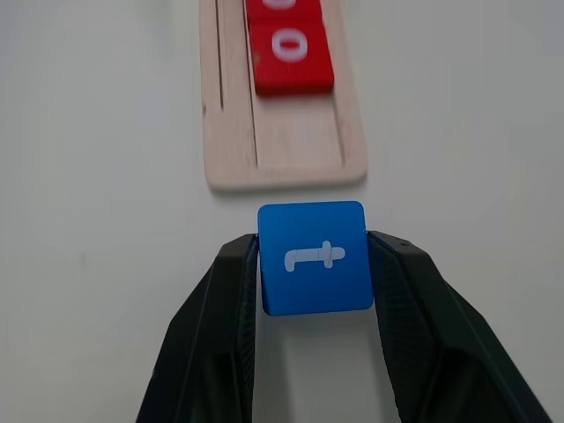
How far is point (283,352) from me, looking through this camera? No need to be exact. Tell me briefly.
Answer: The distance between the lens and point (283,352) is 11 cm.
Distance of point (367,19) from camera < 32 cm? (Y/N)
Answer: Y
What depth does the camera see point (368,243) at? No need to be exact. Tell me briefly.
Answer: The z-distance from the camera to point (368,243) is 10 cm.
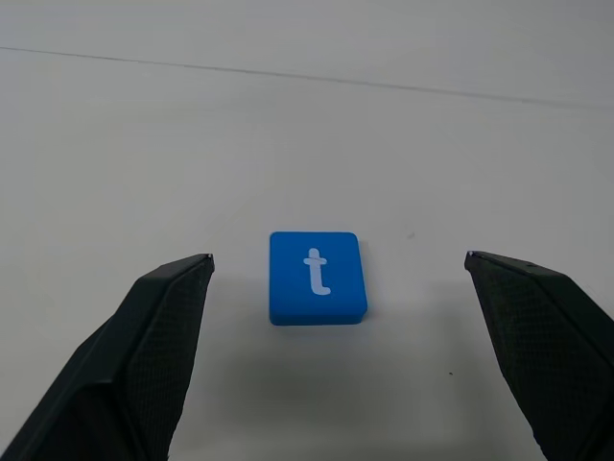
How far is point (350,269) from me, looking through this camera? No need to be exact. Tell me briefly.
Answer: The distance between the lens and point (350,269) is 12 cm.
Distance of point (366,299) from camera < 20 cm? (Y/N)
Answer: Y
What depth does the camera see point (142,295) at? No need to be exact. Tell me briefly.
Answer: The z-distance from the camera to point (142,295) is 7 cm.
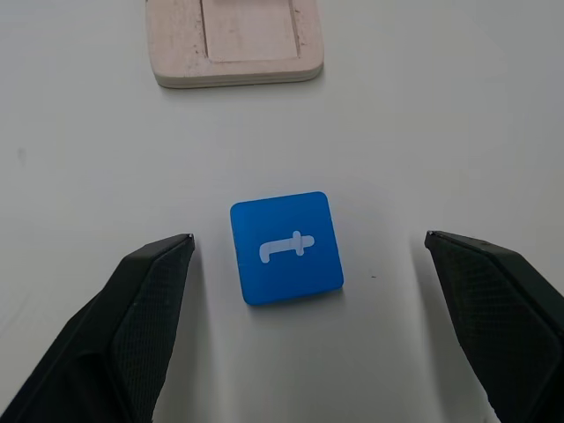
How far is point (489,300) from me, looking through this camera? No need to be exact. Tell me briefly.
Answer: The distance between the lens and point (489,300) is 7 cm.
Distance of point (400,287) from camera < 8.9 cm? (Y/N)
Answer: N
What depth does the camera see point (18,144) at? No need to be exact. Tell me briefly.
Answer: The z-distance from the camera to point (18,144) is 11 cm.
